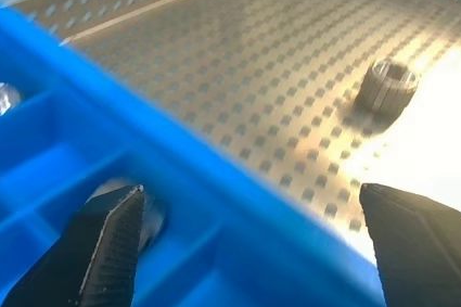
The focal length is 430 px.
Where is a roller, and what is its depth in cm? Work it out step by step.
Pixel: (386, 84)
Opposite edges: (375, 114), (399, 63)
Size in the image = sqrt((399 - 375)^2 + (114 - 63)^2) = 56 px
Physical size ≈ 3.7 cm
Distance from the camera = focal length * physical size / size in the image = 430 * 3.7 / 56 = 28.4 cm
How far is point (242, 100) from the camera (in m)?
0.289
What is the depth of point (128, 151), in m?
0.170
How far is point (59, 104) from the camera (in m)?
0.196
